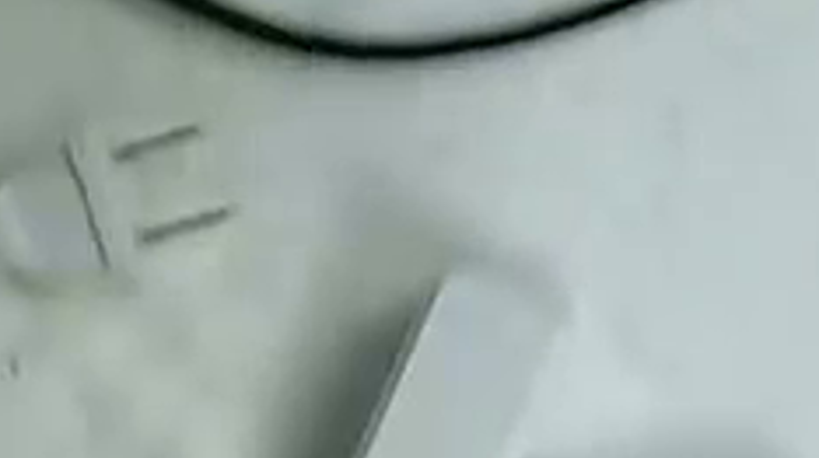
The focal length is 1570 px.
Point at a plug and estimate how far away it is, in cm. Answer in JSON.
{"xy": [89, 208], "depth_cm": 22.5}
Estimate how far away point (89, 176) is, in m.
0.223
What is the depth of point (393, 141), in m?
0.233
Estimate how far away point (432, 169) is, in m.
0.233
